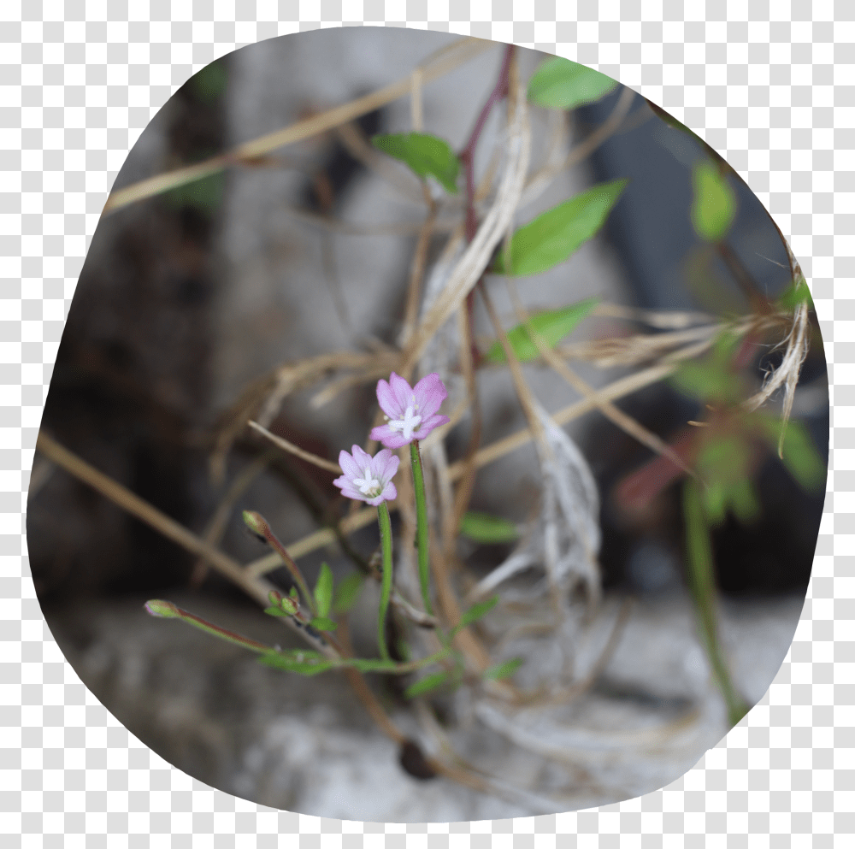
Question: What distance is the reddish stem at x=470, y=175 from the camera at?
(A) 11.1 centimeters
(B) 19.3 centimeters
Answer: A

